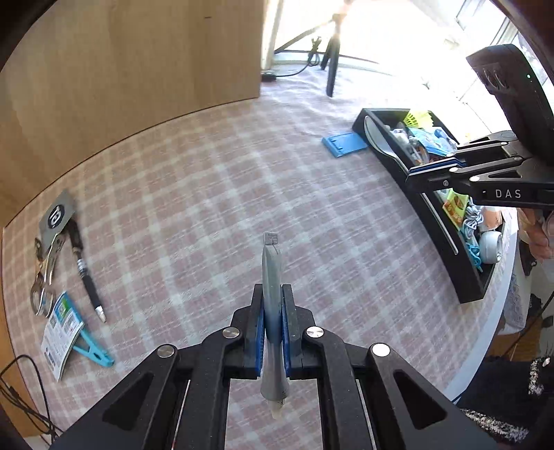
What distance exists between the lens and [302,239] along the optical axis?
8.74 inches

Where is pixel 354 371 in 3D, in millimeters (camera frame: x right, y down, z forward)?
(29, 51, 62)

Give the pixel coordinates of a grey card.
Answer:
(57, 215)

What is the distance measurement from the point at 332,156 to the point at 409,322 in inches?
9.43

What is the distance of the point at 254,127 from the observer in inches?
11.11

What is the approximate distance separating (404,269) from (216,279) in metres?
0.21

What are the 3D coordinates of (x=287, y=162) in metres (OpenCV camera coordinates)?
(0.015, -0.089, 0.261)

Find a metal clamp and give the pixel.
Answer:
[43,273]

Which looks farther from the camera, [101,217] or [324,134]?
[324,134]

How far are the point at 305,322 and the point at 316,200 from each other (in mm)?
175

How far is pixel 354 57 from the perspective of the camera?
1.564ft

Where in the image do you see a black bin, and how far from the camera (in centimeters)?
(440,228), 23.2 centimeters

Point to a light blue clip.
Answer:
(92,350)

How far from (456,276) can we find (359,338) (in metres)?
0.18

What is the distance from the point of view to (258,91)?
0.31 meters

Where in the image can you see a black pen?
[85,273]

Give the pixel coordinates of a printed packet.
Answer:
(61, 332)

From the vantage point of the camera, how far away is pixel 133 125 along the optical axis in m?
0.24

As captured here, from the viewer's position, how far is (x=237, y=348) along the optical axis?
0.07 metres

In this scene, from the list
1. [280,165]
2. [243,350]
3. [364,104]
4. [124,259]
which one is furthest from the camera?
[364,104]

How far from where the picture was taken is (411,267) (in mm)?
225

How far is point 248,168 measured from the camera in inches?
9.81

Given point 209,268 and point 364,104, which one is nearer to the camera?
point 209,268
